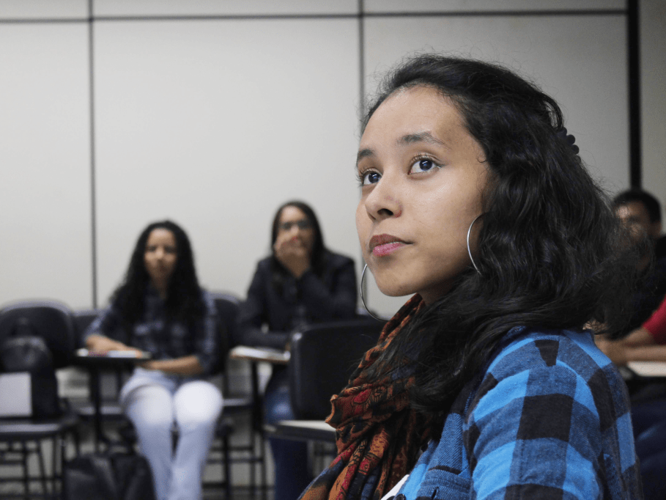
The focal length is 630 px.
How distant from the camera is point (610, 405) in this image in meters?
0.50

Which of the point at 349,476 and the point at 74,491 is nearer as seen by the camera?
the point at 349,476

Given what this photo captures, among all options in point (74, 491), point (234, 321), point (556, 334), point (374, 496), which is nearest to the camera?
point (556, 334)

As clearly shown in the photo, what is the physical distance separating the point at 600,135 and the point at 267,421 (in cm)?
279

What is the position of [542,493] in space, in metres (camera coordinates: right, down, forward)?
(0.14, 0.17, 0.43)

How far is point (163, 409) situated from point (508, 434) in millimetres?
2474

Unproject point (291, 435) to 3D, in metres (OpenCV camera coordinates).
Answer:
(-0.11, 0.48, 1.63)

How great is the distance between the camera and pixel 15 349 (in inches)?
111

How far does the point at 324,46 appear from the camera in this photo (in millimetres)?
3996

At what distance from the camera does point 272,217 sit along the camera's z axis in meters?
3.98

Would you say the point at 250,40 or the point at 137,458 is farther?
the point at 250,40

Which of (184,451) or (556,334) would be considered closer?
(556,334)

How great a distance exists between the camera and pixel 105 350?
2.87m

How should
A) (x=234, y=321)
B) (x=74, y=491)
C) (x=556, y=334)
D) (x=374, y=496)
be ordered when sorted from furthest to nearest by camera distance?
(x=234, y=321)
(x=74, y=491)
(x=374, y=496)
(x=556, y=334)

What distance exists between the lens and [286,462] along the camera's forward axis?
250 cm

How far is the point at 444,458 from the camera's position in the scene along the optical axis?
0.53 meters

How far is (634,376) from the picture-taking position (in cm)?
213

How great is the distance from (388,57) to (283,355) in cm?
221

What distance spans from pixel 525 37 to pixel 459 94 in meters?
3.71

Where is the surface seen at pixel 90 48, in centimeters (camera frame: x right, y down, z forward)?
(-151, -125, 397)

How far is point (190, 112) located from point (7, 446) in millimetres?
2292

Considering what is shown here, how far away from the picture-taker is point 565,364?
18.9 inches

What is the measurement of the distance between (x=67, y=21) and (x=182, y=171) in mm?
1154
